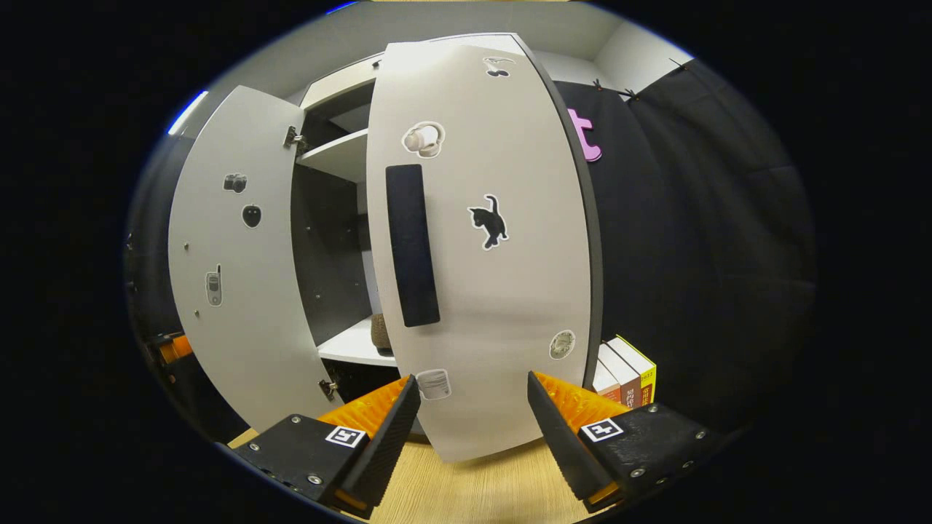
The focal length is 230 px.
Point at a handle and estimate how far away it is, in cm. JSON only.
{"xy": [399, 172], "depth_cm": 19.2}
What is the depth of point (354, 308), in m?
0.572
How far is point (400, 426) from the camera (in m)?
0.092
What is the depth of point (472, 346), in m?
0.252
